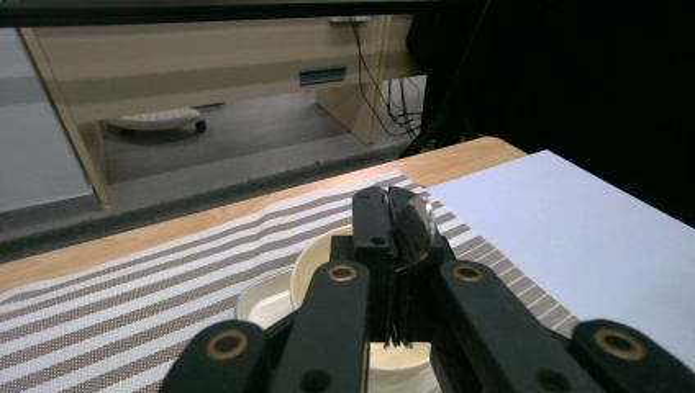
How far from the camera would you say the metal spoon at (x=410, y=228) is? That's 8.4 centimeters.
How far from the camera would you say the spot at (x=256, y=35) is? That's 125.5 centimeters.
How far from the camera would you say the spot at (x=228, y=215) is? That's 41.1 centimeters.
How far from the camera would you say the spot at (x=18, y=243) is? That's 109.0 centimeters.
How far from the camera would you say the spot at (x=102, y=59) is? That's 106.6 centimeters.
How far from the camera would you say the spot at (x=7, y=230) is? That's 112.4 centimeters.
